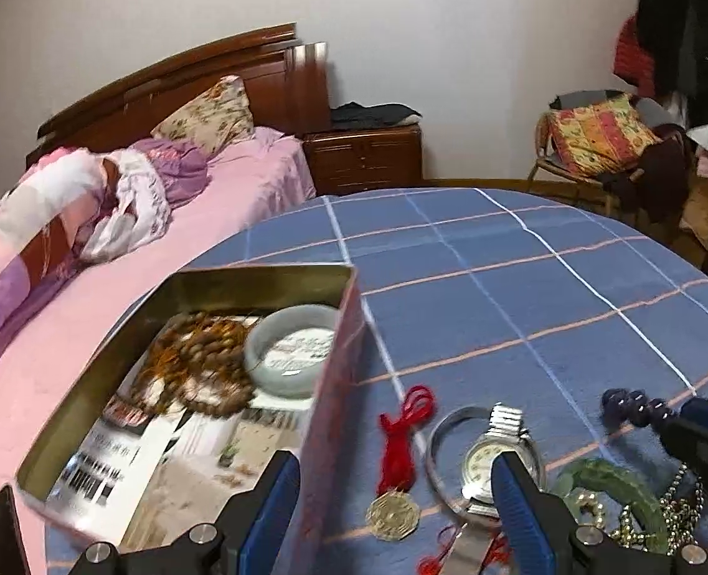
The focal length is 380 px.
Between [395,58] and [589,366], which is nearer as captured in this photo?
[589,366]

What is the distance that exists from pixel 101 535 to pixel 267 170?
4.341 ft

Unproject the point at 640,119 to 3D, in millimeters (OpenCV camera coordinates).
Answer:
(1098, -752, 1119)

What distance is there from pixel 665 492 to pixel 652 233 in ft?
6.857

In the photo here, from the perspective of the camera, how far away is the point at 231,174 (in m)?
1.341

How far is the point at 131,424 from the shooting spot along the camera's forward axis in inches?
7.79

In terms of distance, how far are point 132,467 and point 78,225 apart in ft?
3.074

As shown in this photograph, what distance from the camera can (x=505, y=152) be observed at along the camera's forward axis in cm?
205.9

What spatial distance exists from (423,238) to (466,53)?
76.62 inches

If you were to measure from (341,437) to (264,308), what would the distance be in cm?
12.8

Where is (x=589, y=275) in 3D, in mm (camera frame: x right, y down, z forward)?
(201, -19, 287)

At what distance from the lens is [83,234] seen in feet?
2.766

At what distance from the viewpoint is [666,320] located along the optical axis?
227 millimetres

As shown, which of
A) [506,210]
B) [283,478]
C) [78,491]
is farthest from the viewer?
[506,210]

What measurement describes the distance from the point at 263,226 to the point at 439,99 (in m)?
1.873

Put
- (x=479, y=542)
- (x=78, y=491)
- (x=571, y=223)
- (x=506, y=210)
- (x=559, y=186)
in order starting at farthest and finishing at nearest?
(x=559, y=186) → (x=506, y=210) → (x=571, y=223) → (x=78, y=491) → (x=479, y=542)

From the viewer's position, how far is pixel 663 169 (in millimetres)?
954

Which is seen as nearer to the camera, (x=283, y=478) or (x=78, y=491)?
(x=283, y=478)

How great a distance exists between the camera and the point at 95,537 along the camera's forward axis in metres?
0.131

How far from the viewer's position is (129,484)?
0.162 m

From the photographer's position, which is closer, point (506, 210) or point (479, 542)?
point (479, 542)

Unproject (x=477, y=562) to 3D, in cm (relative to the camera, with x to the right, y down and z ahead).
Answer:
(4.8, 10.7, 11.7)

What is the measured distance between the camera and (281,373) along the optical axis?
21.2 centimetres
